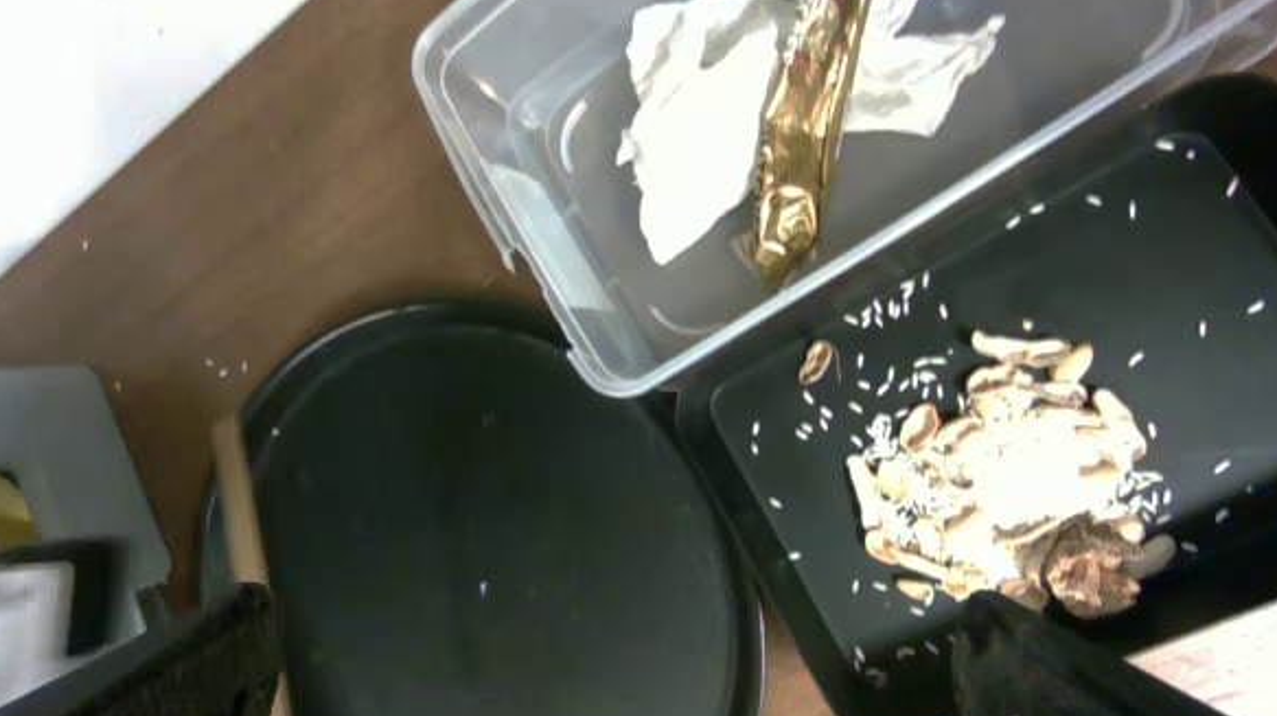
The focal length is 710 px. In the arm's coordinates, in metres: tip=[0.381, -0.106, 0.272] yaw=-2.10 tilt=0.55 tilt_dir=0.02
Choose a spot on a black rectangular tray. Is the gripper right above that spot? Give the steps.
Black rectangular tray: pixel (1129, 266)
Spot straight below the gripper: (781, 453)
Gap right in the image ≈ 0.151 m
Gap up in the image ≈ 0.088 m
Image right, in the arm's axes = (cos(yaw), sin(yaw)) = (cos(-2.10), sin(-2.10)) = (-0.505, -0.863)
Image up, in the arm's axes = (-sin(yaw), cos(yaw)) = (0.863, -0.505)
Move = gap right × image right + gap up × image up = 0.151 × (-0.505, -0.863) + 0.088 × (0.863, -0.505) = (0.000, -0.175) m
Target = tip + move = (0.381, -0.106) + (0.000, -0.175) = (0.381, -0.281) m
Length of the move = √(0.000² + (-0.175)²) = 0.175 m
Lined up (within 0.02 m)? 0.175 ≥ 0.02, so no
